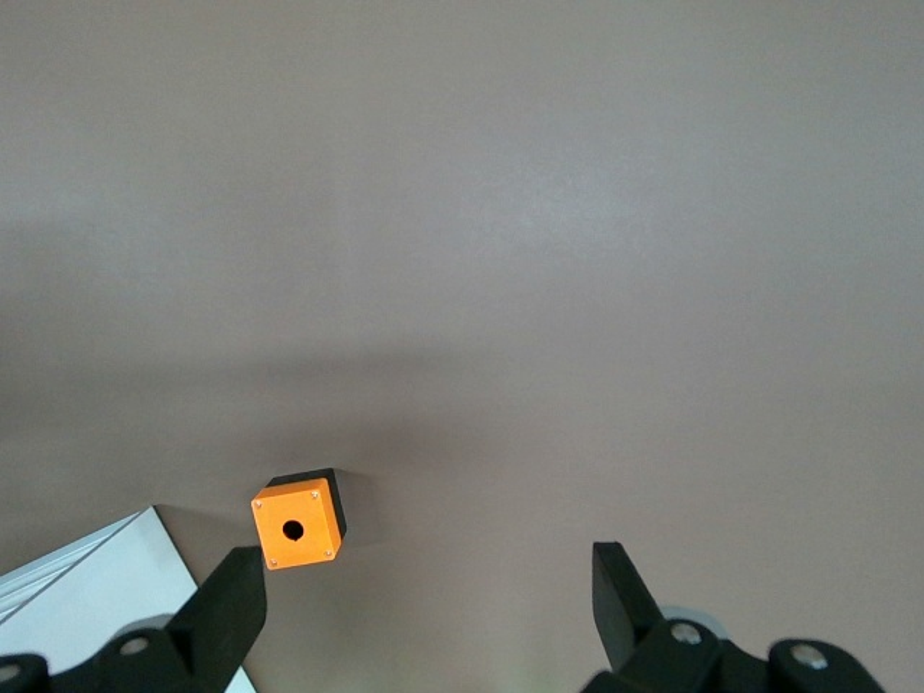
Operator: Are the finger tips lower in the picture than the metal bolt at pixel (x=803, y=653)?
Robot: No.
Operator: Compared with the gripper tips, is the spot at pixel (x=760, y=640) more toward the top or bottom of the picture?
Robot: The spot at pixel (x=760, y=640) is nearer the bottom of the picture than the gripper tips.
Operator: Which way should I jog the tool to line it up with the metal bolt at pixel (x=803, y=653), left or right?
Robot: That's right.
